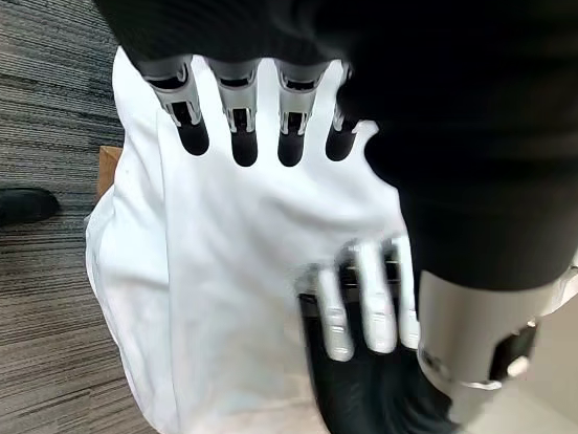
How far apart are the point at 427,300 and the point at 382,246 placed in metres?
0.128

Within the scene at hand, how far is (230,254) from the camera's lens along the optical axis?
25.8cm

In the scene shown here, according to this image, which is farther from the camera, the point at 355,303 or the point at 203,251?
the point at 203,251

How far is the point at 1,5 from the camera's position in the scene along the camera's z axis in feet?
1.774

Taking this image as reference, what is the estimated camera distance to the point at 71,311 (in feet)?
2.490

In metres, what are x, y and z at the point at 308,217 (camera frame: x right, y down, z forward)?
(0.015, 0.001, 0.244)

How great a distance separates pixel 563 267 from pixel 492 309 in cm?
1.5

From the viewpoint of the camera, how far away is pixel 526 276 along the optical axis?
0.198 ft

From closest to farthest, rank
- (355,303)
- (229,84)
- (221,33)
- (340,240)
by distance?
(221,33), (229,84), (355,303), (340,240)

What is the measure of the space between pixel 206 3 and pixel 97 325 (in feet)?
3.045

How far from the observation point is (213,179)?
0.258 meters

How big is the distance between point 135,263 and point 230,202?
103mm

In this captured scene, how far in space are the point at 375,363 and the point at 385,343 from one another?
0.56 inches

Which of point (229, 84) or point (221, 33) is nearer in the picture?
point (221, 33)

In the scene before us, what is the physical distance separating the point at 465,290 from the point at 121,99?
312 millimetres

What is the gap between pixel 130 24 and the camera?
0.225 feet

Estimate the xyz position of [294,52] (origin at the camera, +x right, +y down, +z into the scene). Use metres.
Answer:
(0.001, -0.037, 0.075)

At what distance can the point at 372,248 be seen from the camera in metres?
0.199

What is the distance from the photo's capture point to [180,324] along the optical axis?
262 millimetres

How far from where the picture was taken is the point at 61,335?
0.761 metres

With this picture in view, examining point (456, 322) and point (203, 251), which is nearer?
point (456, 322)

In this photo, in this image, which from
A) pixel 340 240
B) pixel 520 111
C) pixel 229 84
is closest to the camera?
pixel 520 111

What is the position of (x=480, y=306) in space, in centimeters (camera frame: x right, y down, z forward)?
(4.0, 1.9, 6.7)
